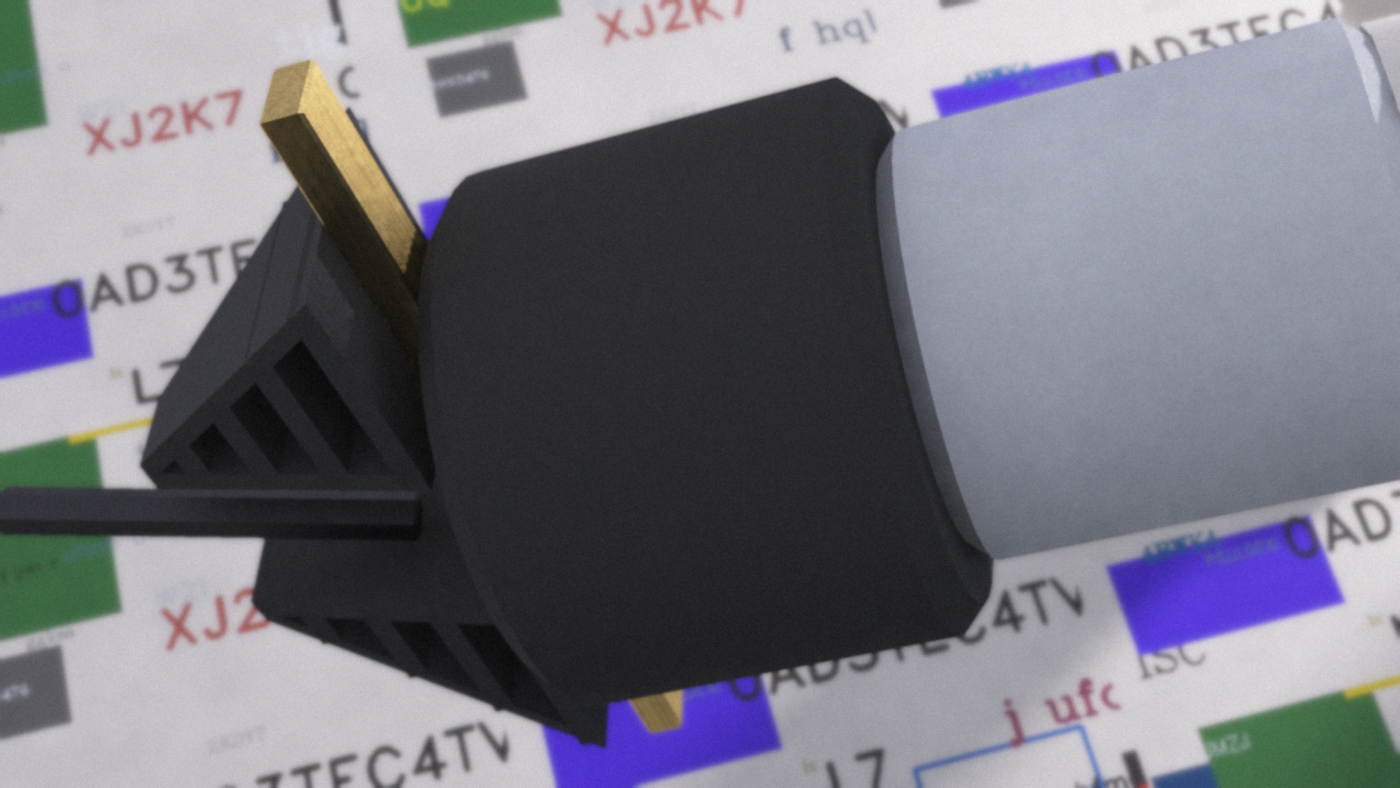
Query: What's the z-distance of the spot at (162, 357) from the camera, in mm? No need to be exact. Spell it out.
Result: seven hundred thirty-two millimetres
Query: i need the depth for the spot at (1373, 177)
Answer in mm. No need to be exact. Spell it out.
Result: two hundred thirty-one millimetres
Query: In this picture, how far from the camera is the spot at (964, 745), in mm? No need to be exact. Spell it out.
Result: six hundred seventy-four millimetres
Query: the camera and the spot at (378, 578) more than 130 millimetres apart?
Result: yes
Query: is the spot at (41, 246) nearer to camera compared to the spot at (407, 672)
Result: no
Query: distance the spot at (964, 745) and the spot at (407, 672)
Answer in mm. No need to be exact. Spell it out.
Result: three hundred ninety-seven millimetres
